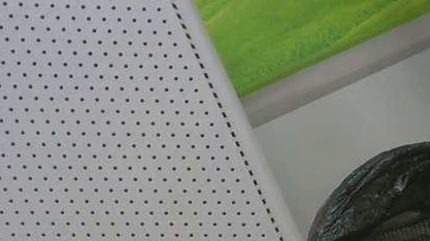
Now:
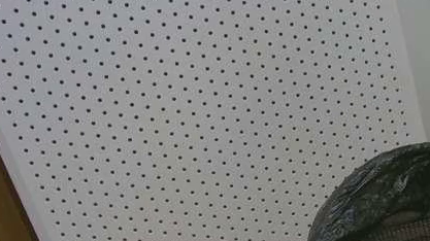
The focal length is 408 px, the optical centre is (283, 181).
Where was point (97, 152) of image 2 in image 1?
out of view
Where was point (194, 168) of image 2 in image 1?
out of view
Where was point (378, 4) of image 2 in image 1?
[232, 166]
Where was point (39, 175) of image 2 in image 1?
out of view
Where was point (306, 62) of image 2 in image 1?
[167, 234]
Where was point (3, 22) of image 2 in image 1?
out of view
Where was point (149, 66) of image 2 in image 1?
out of view
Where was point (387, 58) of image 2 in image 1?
[251, 216]
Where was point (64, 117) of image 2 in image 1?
out of view
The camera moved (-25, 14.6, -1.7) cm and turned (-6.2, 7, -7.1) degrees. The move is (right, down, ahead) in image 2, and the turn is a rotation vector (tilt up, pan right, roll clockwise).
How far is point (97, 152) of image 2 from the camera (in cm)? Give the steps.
Same point in image 1: out of view, so can't triangulate
Estimated depth ≈ 50.3 cm
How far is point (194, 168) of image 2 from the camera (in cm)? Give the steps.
Same point in image 1: out of view, so can't triangulate
Estimated depth ≈ 52.7 cm
